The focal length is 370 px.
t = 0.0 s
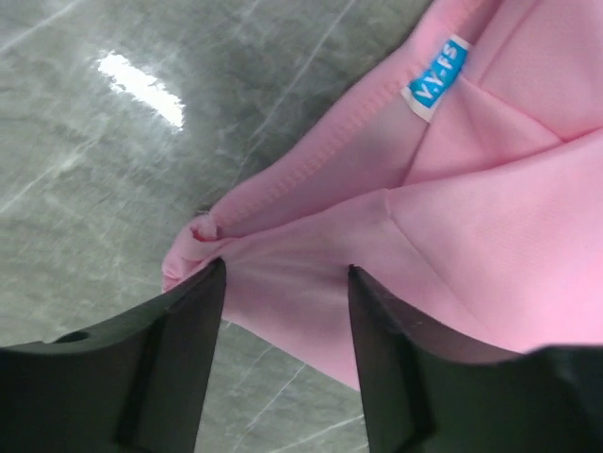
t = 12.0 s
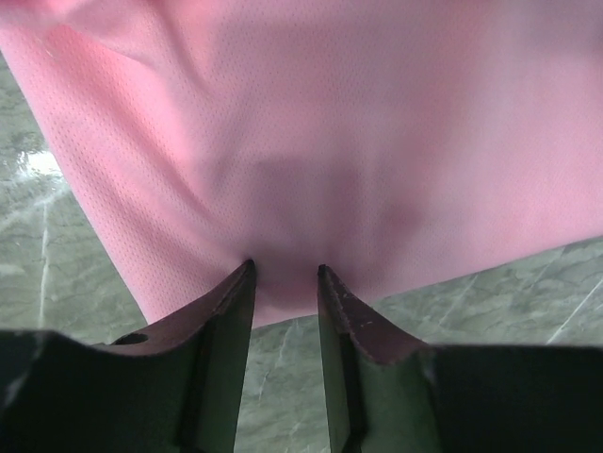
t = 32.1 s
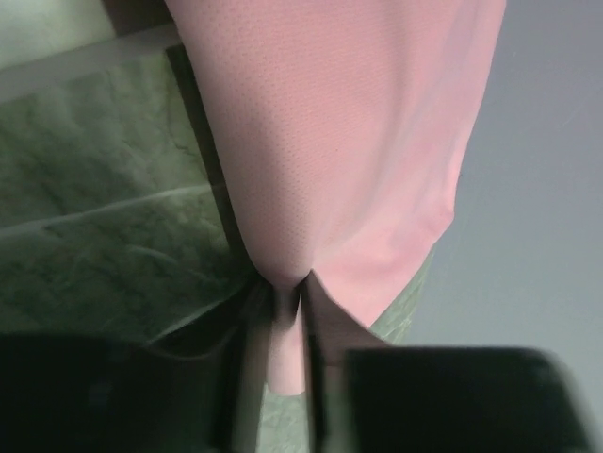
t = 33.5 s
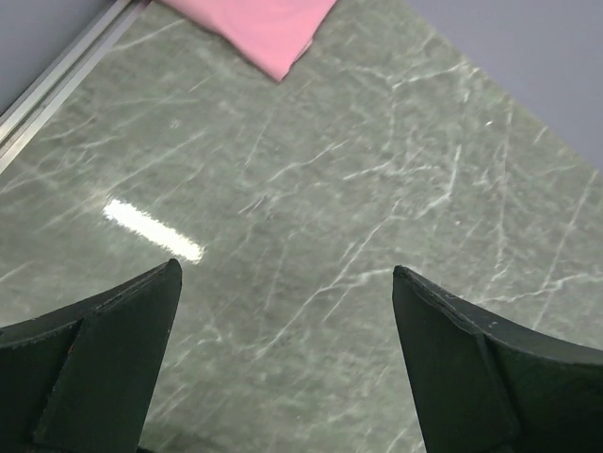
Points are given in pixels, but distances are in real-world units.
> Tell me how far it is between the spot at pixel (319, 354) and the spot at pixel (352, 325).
54mm
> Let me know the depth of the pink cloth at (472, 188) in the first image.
133mm
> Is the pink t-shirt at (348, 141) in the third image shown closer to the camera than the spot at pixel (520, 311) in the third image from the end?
Yes
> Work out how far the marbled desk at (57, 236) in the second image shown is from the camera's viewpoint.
133mm
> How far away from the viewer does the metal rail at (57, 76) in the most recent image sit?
379mm
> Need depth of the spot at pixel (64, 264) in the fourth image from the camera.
350mm
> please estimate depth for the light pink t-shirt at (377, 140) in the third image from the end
132mm
